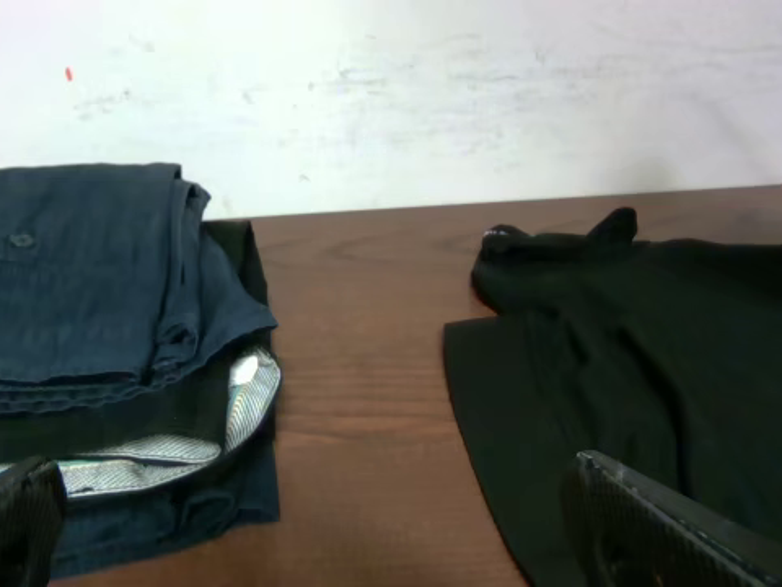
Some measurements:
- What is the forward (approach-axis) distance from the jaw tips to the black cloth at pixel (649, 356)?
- It's 23.5 centimeters.
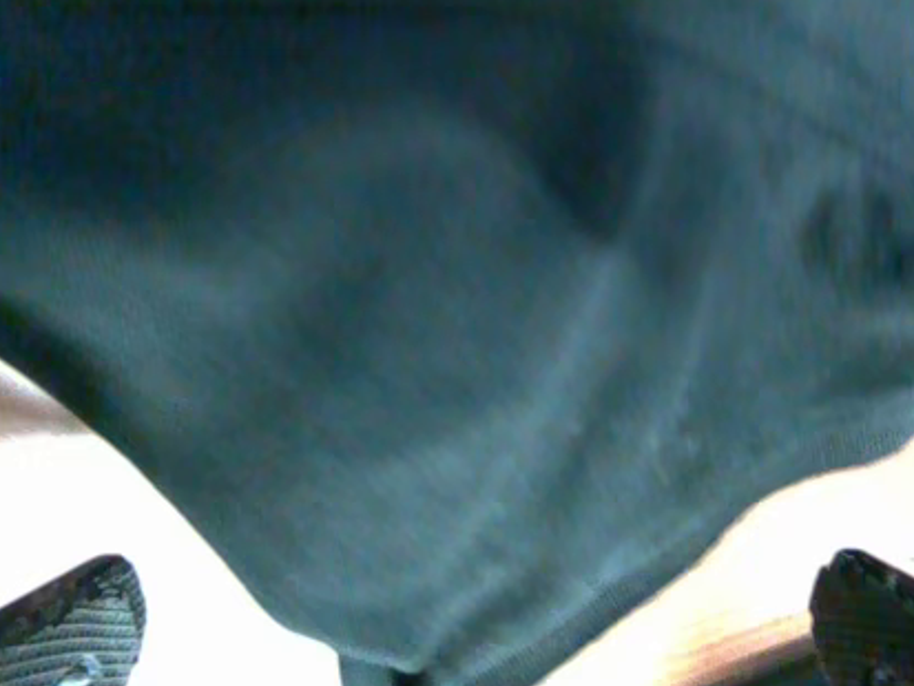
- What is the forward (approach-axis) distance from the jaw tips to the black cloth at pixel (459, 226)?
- It's 4.5 centimeters.
